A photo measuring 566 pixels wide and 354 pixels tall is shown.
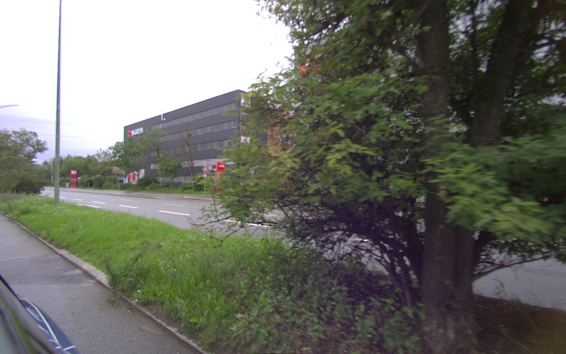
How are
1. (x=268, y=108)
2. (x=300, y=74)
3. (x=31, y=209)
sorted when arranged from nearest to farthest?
(x=300, y=74) → (x=268, y=108) → (x=31, y=209)

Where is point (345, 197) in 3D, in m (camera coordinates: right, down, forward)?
(4.85, 1.50, 21.17)

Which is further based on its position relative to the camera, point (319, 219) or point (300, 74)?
point (319, 219)

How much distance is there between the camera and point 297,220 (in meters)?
11.8

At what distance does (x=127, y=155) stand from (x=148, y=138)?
6979 mm

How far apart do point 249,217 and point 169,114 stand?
40398 millimetres

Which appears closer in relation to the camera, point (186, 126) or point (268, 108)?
point (268, 108)

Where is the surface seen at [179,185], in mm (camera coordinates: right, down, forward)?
(-15185, 1368, 44892)

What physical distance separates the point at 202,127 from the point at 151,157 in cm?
924

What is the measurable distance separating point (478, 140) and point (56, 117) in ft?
50.9

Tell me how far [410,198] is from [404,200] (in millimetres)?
372

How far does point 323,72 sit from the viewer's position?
5.34 feet

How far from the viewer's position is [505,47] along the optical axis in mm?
1843

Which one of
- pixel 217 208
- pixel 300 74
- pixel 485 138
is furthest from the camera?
pixel 217 208

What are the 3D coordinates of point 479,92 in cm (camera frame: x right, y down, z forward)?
(247, -100, 362)

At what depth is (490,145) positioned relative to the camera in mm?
1578

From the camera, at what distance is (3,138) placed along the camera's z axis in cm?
2407

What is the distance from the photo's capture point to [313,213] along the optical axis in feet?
47.5

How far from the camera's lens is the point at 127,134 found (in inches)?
2308

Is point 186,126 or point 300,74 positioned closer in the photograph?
point 300,74

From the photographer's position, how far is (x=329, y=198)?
69.7 feet

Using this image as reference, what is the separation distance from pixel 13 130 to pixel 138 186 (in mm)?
21567

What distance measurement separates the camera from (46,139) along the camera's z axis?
2690 cm
